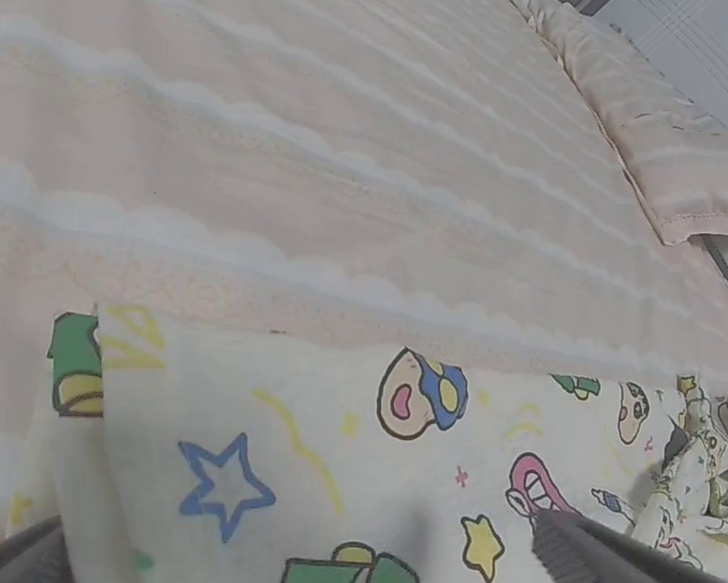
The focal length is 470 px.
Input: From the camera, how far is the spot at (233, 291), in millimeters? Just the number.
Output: 146
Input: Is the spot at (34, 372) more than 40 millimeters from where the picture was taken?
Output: yes
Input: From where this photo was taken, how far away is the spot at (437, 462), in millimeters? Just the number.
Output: 155
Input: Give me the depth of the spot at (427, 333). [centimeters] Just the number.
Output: 19.7
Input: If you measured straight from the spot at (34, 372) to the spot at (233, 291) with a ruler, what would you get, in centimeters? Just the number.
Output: 6.5
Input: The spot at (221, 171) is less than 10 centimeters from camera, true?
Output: no
